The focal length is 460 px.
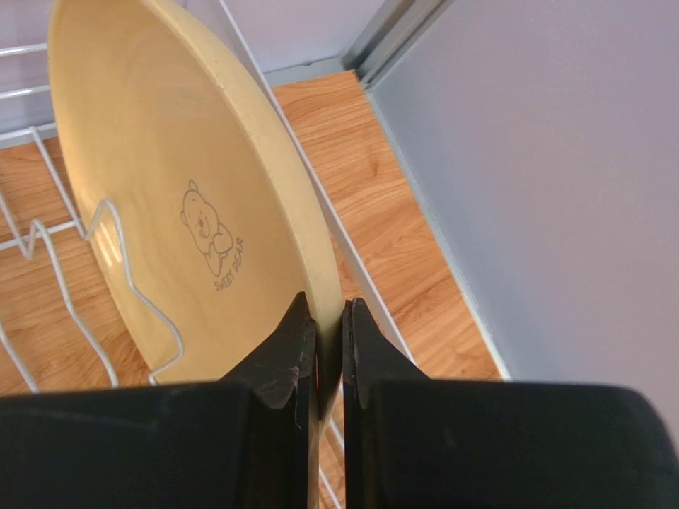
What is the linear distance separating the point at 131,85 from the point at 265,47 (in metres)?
0.185

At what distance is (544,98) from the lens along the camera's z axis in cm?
31.2

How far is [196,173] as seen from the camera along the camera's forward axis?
172 millimetres

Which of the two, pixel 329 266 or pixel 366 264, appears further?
pixel 366 264

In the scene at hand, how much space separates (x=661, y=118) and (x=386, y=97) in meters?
0.223

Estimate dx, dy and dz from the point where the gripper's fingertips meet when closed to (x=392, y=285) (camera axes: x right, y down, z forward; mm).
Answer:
(44, 8, 206)

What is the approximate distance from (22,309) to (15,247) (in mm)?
34

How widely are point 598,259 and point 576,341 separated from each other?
0.240 ft

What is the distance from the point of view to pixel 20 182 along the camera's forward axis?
0.833 feet

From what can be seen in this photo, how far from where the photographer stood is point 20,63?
0.728 feet

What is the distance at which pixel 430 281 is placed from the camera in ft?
1.226

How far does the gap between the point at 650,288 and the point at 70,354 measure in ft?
1.184

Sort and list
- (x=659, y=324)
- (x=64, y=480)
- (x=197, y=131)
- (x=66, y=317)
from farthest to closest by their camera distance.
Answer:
(x=659, y=324) → (x=66, y=317) → (x=197, y=131) → (x=64, y=480)

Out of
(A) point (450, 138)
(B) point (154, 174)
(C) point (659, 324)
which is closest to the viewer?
(B) point (154, 174)

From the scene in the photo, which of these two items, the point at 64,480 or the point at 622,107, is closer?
the point at 64,480

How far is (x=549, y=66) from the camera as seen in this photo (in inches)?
11.88

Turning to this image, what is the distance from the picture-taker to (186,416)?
1.29 inches

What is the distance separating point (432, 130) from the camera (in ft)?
1.299

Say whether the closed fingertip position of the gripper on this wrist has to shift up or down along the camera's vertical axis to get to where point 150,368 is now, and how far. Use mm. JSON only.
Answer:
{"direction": "down", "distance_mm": 48}

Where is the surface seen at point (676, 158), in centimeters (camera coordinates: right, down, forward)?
(19.7, -5.7, 26.7)

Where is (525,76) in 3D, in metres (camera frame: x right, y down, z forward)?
(0.129, -0.124, 0.317)

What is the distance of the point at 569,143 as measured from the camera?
31.0 centimetres

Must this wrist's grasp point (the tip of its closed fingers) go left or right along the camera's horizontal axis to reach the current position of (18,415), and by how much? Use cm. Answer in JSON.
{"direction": "left", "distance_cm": 2.1}

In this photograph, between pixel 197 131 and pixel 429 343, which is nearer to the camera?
pixel 197 131

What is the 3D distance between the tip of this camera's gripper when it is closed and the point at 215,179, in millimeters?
62

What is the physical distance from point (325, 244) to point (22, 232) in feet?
0.718

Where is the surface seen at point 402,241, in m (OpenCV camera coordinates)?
(0.050, -0.011, 0.370)
